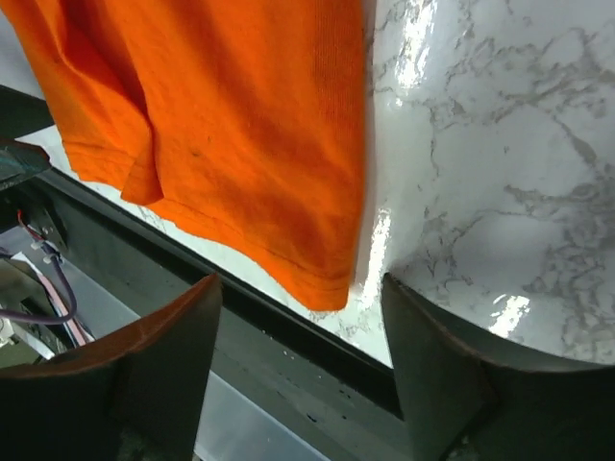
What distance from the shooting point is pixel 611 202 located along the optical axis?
3.52 inches

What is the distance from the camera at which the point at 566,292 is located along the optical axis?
0.357ft

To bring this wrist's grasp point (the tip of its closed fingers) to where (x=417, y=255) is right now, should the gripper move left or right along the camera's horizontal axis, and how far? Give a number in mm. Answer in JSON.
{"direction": "right", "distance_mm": 42}

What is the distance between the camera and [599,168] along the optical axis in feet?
0.286

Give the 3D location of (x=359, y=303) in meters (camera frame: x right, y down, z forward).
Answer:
(0.024, 0.033, 0.169)

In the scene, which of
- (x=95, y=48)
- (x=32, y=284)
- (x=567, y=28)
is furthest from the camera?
(x=32, y=284)

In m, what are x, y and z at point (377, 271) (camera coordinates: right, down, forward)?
(0.029, 0.016, 0.150)

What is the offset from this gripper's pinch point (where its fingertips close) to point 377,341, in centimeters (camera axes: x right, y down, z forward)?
(3.6, 3.1, 2.8)

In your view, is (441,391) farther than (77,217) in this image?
No

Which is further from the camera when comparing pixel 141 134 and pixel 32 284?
pixel 32 284

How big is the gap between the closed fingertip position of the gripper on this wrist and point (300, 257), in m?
0.010

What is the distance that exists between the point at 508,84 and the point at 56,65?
21.3 centimetres

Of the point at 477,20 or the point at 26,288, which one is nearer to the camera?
the point at 477,20

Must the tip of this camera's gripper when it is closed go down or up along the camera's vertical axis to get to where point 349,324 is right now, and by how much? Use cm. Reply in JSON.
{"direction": "down", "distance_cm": 2.5}

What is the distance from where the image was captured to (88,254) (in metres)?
0.374

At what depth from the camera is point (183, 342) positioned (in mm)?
99

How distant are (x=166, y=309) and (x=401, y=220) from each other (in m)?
0.080

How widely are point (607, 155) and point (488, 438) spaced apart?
0.068 metres

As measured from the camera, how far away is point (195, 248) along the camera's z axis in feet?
0.774

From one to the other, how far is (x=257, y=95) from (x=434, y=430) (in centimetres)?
11.4

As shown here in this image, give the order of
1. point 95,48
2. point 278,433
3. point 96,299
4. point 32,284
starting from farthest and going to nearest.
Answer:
point 32,284
point 96,299
point 278,433
point 95,48

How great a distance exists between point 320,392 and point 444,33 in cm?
21.4

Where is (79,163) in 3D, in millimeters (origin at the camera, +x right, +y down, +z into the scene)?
(-146, -44, 240)

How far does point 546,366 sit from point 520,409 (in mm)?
14

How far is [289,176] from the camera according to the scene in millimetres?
139

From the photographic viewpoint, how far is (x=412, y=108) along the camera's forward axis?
0.345 ft

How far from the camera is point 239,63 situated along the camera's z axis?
0.128 meters
